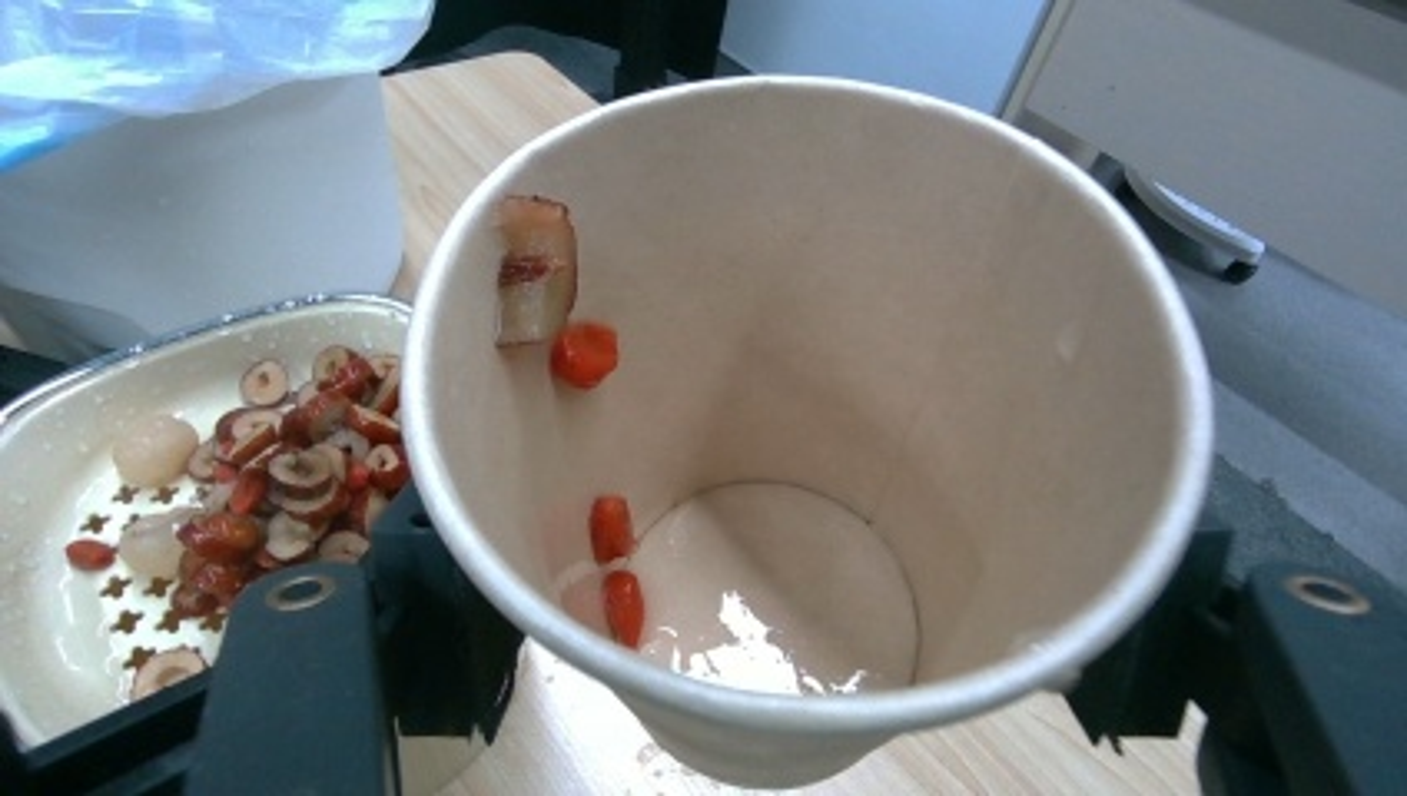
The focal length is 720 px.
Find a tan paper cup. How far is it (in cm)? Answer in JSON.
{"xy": [890, 426], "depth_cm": 14.1}
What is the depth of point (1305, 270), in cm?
172.8
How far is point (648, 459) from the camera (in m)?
0.151
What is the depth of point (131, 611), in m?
0.207
